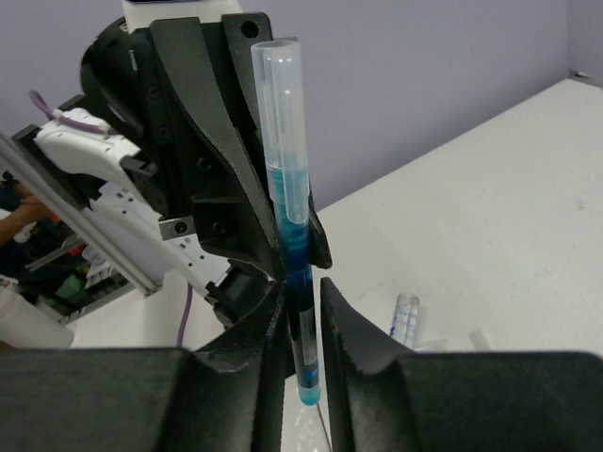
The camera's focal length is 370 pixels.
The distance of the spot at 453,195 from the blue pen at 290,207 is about 61.1 centimeters.
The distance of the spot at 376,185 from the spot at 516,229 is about 29.6 centimeters.
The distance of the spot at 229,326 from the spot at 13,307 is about 51.0 centimeters.
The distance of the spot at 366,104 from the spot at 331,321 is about 70.1 centimeters.
